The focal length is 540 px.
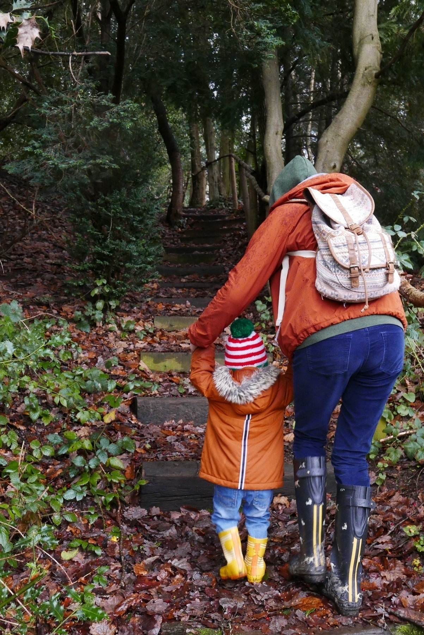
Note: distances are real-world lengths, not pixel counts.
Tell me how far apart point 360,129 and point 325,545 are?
601 cm

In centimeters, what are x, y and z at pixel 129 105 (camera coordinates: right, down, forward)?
(-73, -186, 472)

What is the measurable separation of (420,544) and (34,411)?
8.39 ft

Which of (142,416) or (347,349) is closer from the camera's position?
(347,349)

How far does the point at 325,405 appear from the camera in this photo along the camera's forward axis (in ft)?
7.66

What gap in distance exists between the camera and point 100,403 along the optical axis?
4246 millimetres

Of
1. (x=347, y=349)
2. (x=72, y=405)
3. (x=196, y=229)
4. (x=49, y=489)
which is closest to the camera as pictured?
(x=347, y=349)

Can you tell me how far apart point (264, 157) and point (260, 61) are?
1140 millimetres

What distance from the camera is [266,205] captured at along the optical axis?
702 cm

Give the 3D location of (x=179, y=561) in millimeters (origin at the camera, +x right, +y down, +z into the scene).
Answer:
(-179, 1329, 2932)

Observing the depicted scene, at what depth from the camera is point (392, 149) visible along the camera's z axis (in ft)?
24.1

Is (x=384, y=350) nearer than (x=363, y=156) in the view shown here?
Yes

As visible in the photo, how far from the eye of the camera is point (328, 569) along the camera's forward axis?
252cm

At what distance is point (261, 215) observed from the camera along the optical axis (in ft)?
26.5

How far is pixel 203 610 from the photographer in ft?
8.39

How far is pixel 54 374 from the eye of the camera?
4297 millimetres

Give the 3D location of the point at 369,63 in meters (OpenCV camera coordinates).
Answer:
(1.61, -2.59, 5.49)

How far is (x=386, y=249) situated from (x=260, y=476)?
1.21 m

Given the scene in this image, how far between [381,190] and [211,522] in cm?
540

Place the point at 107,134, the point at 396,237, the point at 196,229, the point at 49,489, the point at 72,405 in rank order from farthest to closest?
the point at 196,229 > the point at 396,237 > the point at 107,134 > the point at 72,405 > the point at 49,489

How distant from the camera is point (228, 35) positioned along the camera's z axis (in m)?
6.47

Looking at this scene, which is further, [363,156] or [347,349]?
[363,156]

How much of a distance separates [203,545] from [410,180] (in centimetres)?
590
